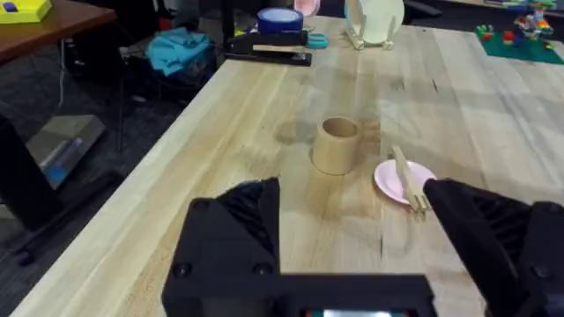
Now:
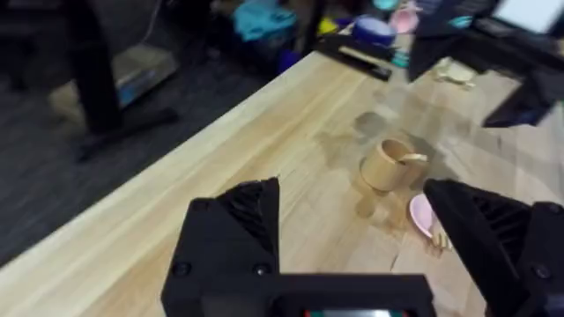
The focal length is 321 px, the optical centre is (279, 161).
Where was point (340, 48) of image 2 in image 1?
[253, 48]
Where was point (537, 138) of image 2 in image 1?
[467, 72]
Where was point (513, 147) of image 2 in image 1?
[450, 88]
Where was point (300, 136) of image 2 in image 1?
[238, 149]
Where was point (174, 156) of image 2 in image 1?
[98, 221]
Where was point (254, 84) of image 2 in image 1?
hidden
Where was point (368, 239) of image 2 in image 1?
[346, 231]
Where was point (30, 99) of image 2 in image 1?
out of view
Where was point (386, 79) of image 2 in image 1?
[308, 63]
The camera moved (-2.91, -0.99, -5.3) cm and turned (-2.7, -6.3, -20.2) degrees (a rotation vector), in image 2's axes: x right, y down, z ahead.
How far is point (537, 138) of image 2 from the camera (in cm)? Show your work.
Match in image 1: (467, 72)
Lens distortion: small
With the camera's turn undone = (467, 72) rotated by (2.7, 6.3, 20.2) degrees = (544, 132)
Parallax in x = 544 − 537 = 7 px, too small to triangulate
Depth ≈ 66.1 cm
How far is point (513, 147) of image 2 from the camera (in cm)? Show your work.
Match in image 1: (450, 88)
Lens distortion: small
With the camera's turn undone = (450, 88) rotated by (2.7, 6.3, 20.2) degrees = (518, 142)
Parallax in x = 518 − 513 = 5 px, too small to triangulate
Depth ≈ 62.1 cm
